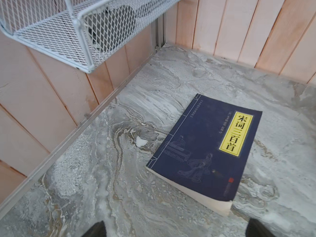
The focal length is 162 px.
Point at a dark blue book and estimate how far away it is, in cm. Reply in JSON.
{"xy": [207, 150], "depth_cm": 25.1}
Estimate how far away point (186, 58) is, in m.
0.420
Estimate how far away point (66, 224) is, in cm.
20.5
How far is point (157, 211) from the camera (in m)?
0.216
